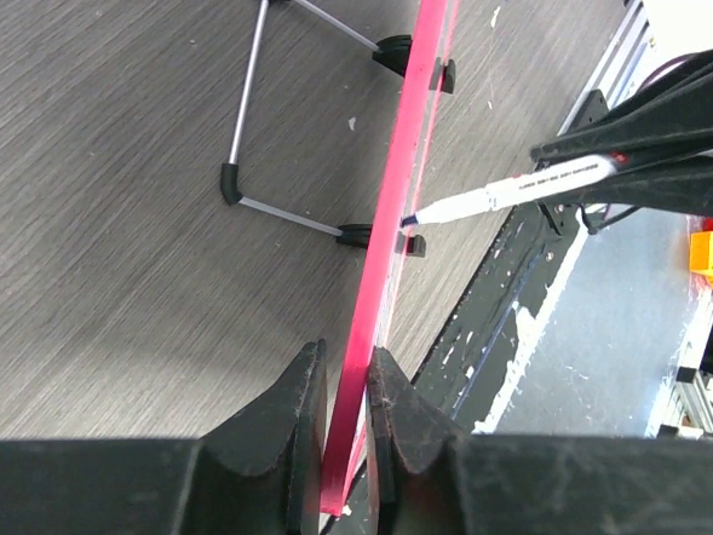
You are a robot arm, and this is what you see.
Query: teleop check: sideways distance from claw to the white marker (cm)?
Result: right: 8.8
Query: Tell me whether the jaws would still fall short of the white marker once pushed 20 centimetres along their axis. Return a boolean.
Result: false
